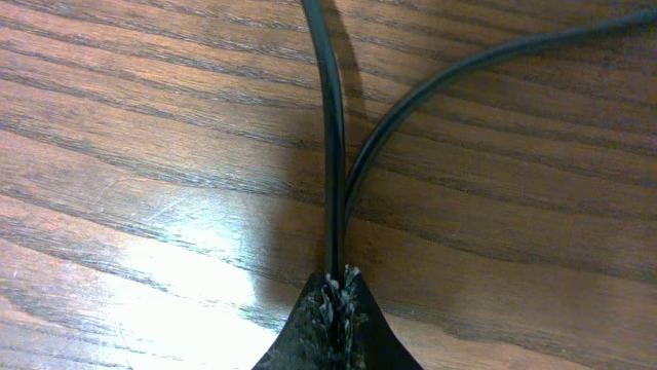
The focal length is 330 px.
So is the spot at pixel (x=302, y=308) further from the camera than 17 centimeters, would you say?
nope
